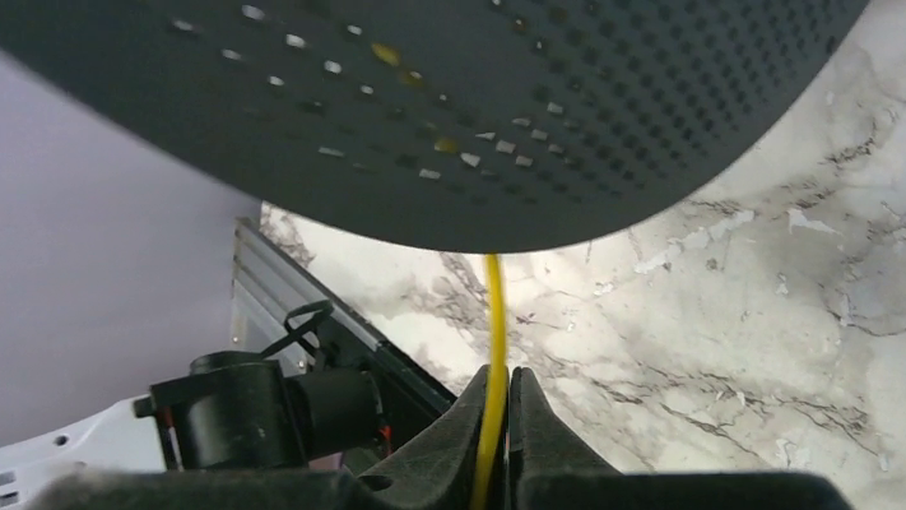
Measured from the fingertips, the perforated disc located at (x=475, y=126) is 8.6cm away.
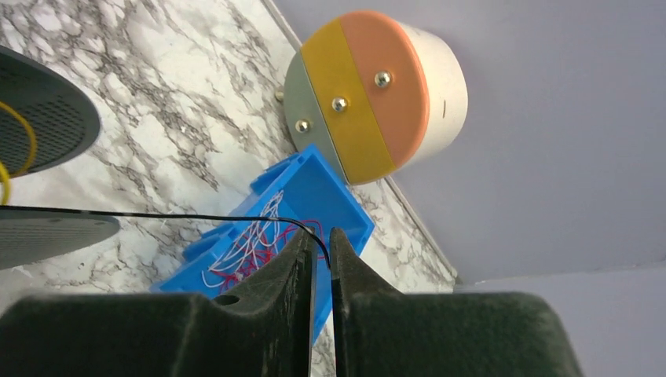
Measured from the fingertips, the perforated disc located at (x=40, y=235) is 11.1cm away.
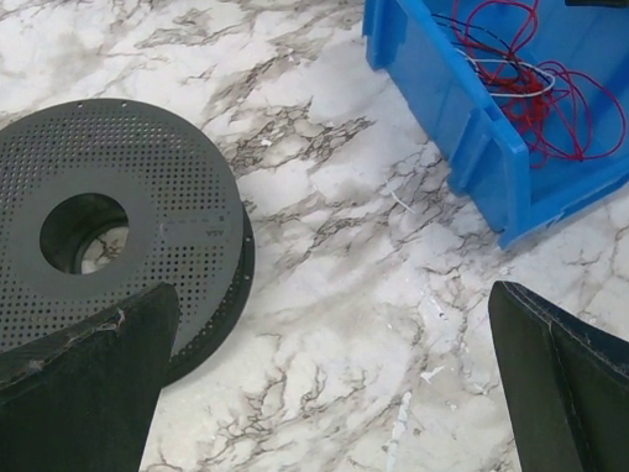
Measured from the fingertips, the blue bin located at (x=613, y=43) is 35.0cm away.
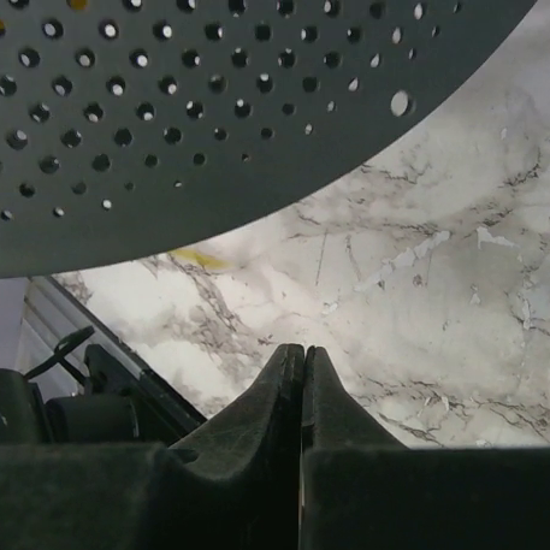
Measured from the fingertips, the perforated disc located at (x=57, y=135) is 9.8cm away.
